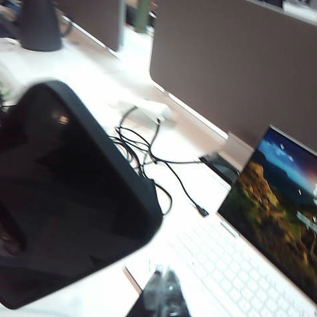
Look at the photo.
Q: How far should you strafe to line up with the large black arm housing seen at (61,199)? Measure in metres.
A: left by 0.051 metres
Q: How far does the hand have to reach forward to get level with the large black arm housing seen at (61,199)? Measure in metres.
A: 0.045 metres
